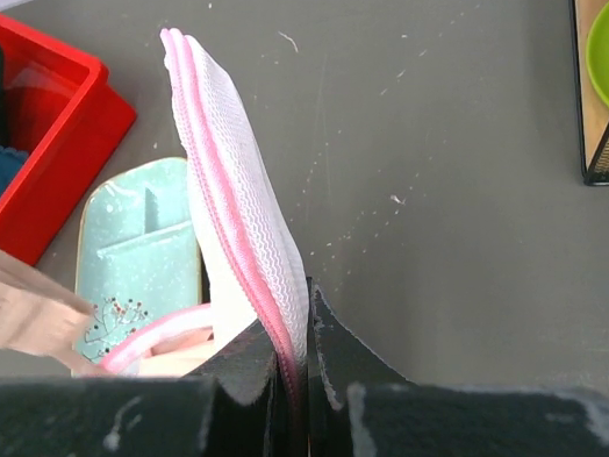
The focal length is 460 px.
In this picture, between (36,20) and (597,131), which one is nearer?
(597,131)

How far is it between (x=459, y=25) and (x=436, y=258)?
0.710ft

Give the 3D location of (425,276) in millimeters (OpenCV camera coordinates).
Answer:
(91, 35, 338)

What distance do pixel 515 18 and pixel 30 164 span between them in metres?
0.458

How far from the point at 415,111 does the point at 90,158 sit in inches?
13.38

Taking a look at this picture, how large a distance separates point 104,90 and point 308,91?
20.8 centimetres

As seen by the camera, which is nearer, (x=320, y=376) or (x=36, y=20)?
(x=320, y=376)

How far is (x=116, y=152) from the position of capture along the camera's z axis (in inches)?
20.09

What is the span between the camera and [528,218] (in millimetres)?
324

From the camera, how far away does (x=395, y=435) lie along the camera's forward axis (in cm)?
3.1

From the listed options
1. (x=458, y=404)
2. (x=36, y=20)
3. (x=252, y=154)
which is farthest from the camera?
(x=36, y=20)

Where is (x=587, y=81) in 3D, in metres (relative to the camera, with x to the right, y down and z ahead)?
(0.207, -0.107, 0.326)

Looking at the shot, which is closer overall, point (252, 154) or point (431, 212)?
point (252, 154)

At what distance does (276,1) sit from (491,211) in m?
0.334

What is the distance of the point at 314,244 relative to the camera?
38.1 centimetres

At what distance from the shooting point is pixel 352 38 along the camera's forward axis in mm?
440

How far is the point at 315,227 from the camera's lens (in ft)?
1.267

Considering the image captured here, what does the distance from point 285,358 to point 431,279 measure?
0.266 m

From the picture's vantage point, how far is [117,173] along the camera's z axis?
0.499 m

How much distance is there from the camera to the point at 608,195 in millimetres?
309

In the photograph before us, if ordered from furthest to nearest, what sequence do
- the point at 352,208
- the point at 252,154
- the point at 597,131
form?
the point at 352,208
the point at 597,131
the point at 252,154

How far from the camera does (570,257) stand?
12.01 inches

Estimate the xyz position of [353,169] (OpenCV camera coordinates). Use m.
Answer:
(0.043, -0.051, 0.391)
